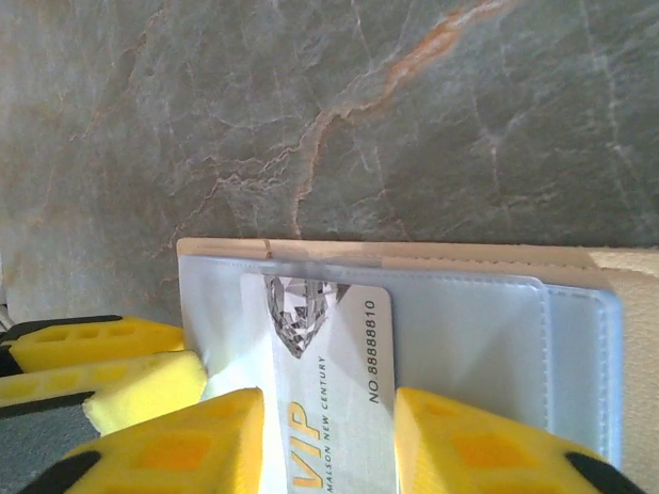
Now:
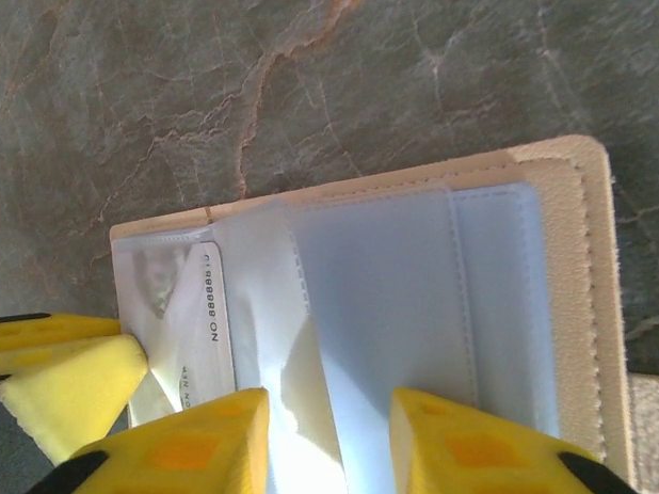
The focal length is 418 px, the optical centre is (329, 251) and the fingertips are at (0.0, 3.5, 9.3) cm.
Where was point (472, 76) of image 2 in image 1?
[533, 162]
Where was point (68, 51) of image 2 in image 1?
[144, 89]
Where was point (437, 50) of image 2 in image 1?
[497, 131]
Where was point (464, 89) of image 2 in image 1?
[524, 174]
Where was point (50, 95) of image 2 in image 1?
[128, 127]
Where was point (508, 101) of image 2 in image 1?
[570, 194]
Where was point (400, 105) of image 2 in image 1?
[455, 181]
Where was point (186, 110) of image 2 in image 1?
[247, 157]
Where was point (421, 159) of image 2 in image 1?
[475, 239]
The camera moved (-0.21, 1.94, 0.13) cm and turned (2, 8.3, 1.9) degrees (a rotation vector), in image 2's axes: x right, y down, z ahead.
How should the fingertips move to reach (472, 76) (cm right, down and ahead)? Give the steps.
In image 1: (533, 162)
Lens distortion: small
Corrected for the turn = (533, 162) rotated by (-2, -8.3, -1.9) degrees = (459, 176)
Shift in y = 176 - 76 = 100 px
Pixels from centre = 176 - 251 = -75 px
Depth = (focal length × move down - pixels from centre × move ahead) / shift = (418 × 1.94 - (-75) × 0.13) / 100 = (810.92 - (-9.75)) / 100 = 820.67 / 100 = 8.2 cm
Right of the camera = (x - centre x) × depth / focal length = (472 - 329) × 8.2 / 418 = 2.8 cm
Down from the camera = (y - centre y) × depth / focal length = (76 - 251) × 8.2 / 418 = -3.4 cm
Offset = (right, down, depth) - fingertips = (2.8, -3.4, 8.2) - (0.0, 3.5, 9.3) = (2.8, -6.9, -1.1) cm
Between the fingers? no
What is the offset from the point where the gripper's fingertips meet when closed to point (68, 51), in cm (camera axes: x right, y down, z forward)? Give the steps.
In image 1: (144, 89)
Lens distortion: small
Corrected for the turn = (144, 89) rotated by (-2, -8.3, -1.9) degrees = (64, 101)
Shift in y = 101 - 51 = 50 px
Pixels from centre = 101 - 251 = -150 px
Depth = (focal length × move down - pixels from centre × move ahead) / shift = (418 × 1.94 - (-150) × 0.13) / 50 = (810.92 - (-19.5)) / 50 = 830.42 / 50 = 16.6 cm
Right of the camera = (x - centre x) × depth / focal length = (68 - 329) × 16.6 / 418 = -10.4 cm
Down from the camera = (y - centre y) × depth / focal length = (51 - 251) × 16.6 / 418 = -7.9 cm
Offset = (right, down, depth) - fingertips = (-10.4, -7.9, 16.6) - (0.0, 3.5, 9.3) = (-10.4, -11.4, 7.3) cm
Between the fingers? no
